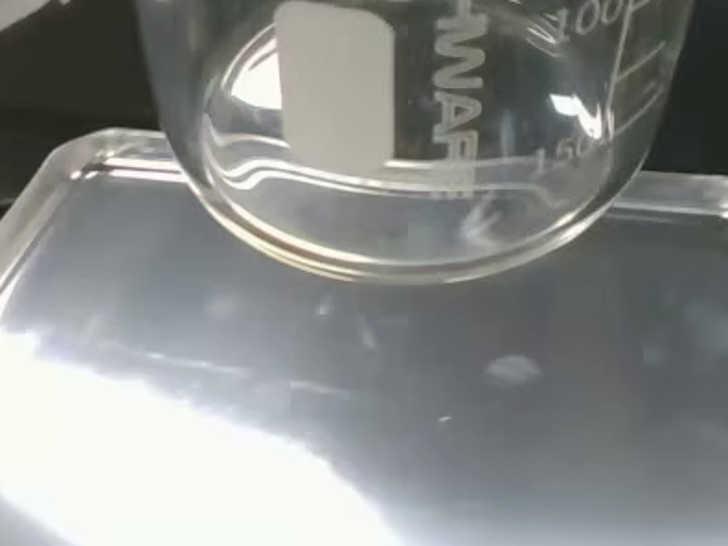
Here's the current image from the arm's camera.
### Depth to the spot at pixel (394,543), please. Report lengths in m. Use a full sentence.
The spot at pixel (394,543) is at a depth of 0.288 m.

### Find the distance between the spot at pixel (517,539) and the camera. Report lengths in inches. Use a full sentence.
The camera is separated from the spot at pixel (517,539) by 11.4 in.

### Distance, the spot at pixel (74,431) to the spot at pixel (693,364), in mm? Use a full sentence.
Taking depth into account, the spot at pixel (74,431) and the spot at pixel (693,364) are 179 mm apart.

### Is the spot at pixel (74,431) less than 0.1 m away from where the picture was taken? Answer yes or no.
no

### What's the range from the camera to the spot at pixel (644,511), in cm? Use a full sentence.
Seen from the camera, the spot at pixel (644,511) lies at a depth of 29.6 cm.

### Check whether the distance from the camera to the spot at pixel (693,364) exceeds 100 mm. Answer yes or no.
yes

